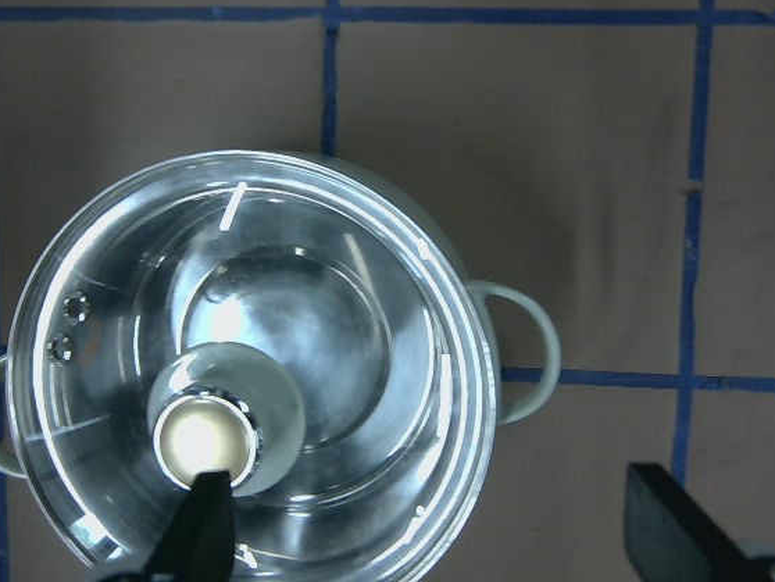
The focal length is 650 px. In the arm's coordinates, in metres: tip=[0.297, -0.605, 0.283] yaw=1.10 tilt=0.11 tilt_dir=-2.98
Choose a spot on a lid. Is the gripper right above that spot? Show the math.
Lid: at (277, 256)
Going straight down, the gripper lands at: (423, 335)
Error right in the image ≈ -0.090 m
Error up in the image ≈ 0.049 m
Image right, in the arm's axes = (cos(yaw), sin(yaw)) = (cos(1.10), sin(1.10)) = (0.454, 0.891)
Image up, in the arm's axes = (-sin(yaw), cos(yaw)) = (-0.891, 0.454)
Move = error right × image right + error up × image up = -0.090 × (0.454, 0.891) + 0.049 × (-0.891, 0.454) = (-0.085, -0.058) m
Target = tip + move = (0.297, -0.605) + (-0.085, -0.058) = (0.212, -0.663) m
Distance to move = √((-0.085)² + (-0.058)²) = 0.103 m
Lined up (within 0.02 m)? 0.103 ≥ 0.02, so no
